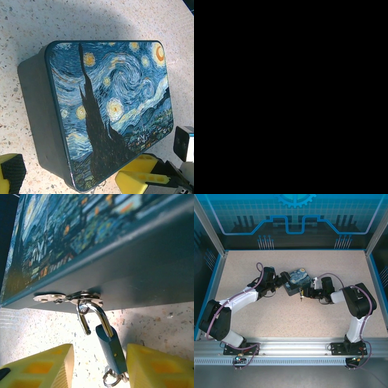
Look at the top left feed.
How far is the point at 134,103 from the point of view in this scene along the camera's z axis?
7.87 inches

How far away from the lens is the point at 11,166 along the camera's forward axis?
8.7 cm

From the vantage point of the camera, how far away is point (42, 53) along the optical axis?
141 mm

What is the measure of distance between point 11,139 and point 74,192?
10.7cm

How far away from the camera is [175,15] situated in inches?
17.11

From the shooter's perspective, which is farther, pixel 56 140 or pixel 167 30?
pixel 167 30

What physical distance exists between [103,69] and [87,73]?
20mm

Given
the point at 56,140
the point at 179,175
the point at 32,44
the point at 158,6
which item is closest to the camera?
the point at 56,140

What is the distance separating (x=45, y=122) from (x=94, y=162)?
2.21 inches

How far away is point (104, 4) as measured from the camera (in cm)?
28.2

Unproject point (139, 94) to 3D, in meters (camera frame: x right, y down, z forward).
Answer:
(0.049, -0.002, 0.206)

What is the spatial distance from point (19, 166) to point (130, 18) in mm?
303

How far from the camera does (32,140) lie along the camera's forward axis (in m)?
0.204

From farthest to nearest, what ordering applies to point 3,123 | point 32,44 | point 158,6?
point 158,6
point 32,44
point 3,123

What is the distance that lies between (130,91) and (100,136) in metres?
0.060

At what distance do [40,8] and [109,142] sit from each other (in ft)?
0.560

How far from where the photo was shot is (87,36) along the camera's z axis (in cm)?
25.7

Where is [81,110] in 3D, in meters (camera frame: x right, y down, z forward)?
(-0.013, 0.011, 0.155)

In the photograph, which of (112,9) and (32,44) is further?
(112,9)

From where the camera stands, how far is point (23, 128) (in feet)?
0.652

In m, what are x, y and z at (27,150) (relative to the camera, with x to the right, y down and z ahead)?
(-0.074, 0.057, 0.200)

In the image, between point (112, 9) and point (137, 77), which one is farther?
point (112, 9)

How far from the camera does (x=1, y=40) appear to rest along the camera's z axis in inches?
7.41
